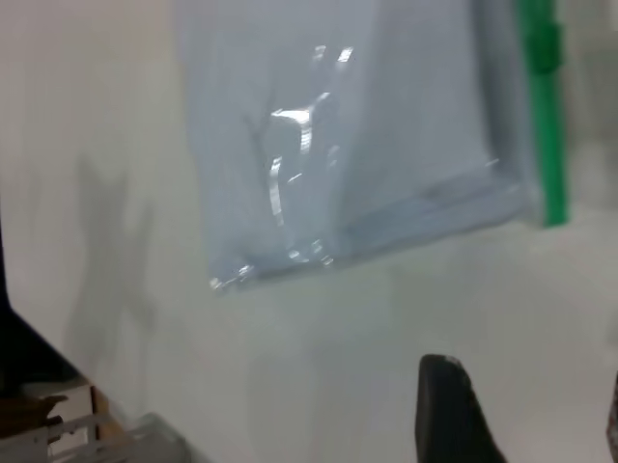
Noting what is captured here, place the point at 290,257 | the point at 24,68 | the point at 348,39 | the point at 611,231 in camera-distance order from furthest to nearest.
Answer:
the point at 24,68 > the point at 290,257 > the point at 348,39 > the point at 611,231

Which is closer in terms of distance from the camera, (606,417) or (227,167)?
(606,417)

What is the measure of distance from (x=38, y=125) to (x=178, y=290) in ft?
1.06

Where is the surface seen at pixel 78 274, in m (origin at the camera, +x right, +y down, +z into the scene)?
(-0.216, 0.037, 0.567)

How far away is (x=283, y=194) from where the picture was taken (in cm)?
30.6

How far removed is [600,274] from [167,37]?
0.30 m

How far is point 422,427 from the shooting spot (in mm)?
93

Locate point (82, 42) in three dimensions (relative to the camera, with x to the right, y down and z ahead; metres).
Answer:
(-0.186, -0.163, 0.499)

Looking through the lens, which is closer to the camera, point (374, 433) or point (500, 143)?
point (500, 143)

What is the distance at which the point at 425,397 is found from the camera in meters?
0.10

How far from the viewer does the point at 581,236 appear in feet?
0.61

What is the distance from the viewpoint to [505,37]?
0.20 metres

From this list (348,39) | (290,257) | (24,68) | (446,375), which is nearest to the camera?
(446,375)

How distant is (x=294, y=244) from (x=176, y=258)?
132 millimetres

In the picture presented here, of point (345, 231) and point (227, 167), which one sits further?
point (227, 167)

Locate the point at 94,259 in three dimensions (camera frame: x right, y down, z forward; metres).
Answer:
(-0.188, 0.021, 0.530)

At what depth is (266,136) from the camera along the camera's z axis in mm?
313

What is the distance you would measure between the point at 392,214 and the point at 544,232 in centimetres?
6.7

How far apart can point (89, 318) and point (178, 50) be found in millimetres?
292

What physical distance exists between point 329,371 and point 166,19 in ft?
0.81

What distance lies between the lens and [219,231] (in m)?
0.36

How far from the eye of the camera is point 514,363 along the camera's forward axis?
21.1cm

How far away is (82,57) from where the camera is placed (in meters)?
0.50
